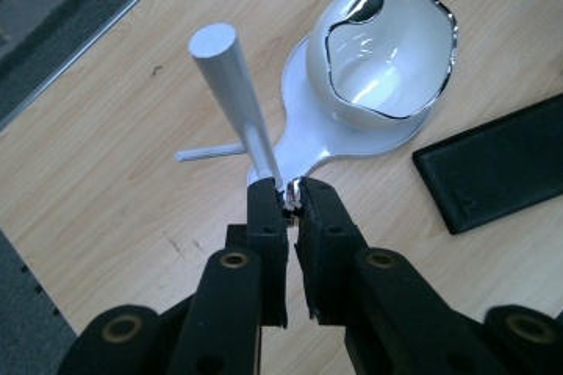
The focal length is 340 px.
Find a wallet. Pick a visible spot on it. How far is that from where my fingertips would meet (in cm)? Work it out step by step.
Where the fingertips would meet: at (284, 207), depth ≈ 11.2 cm
Wallet: at (507, 164), depth ≈ 33.3 cm
Ahead = object depth - fingertip depth = 33.3 - 11.2 = 22.1 cm
Right of the fingertips ≈ 24.3 cm
Down from the fingertips ≈ -2.8 cm
Distance = sqrt(ahead^2 + right^2 + down^2) = sqrt(22.1^2 + 24.3^2 + (-2.8)^2) = 33.0 cm
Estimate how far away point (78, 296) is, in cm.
38.3
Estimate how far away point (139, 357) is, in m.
0.050
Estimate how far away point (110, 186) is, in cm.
40.5
